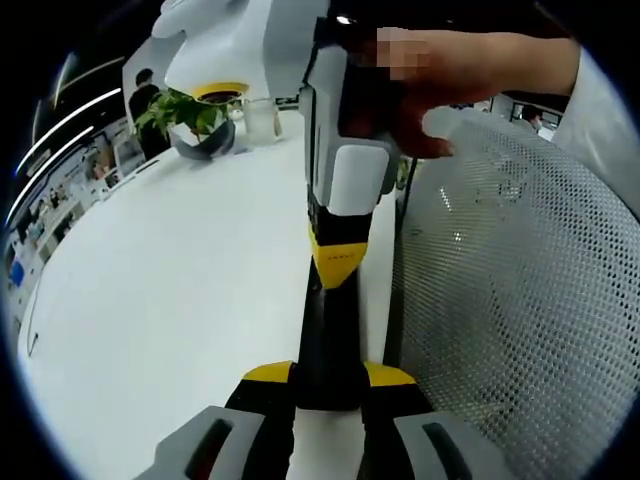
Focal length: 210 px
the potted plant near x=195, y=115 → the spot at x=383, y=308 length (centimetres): 62.9
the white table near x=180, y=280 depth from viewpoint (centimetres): 17.5
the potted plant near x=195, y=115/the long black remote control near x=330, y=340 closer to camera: long black remote control
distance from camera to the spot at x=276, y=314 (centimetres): 15.2
